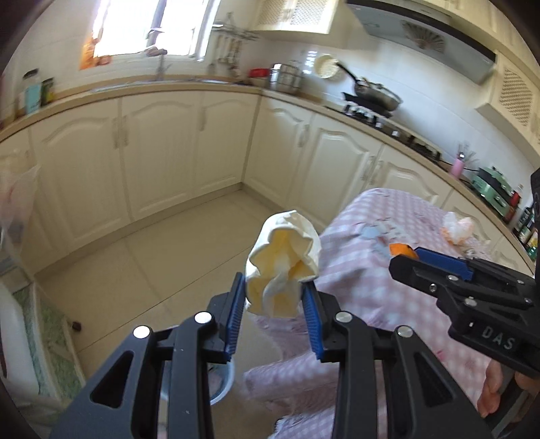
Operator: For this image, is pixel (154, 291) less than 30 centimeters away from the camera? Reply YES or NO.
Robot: NO.
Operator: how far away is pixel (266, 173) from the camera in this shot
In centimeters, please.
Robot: Estimated at 137.0 centimeters.
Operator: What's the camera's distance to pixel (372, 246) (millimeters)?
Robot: 235 millimeters.
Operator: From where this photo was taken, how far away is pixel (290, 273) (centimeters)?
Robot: Somewhere near 10.6 centimeters.
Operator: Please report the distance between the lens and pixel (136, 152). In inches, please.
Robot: Roughly 30.2 inches from the viewpoint.
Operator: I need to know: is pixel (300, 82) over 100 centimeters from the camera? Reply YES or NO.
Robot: YES.
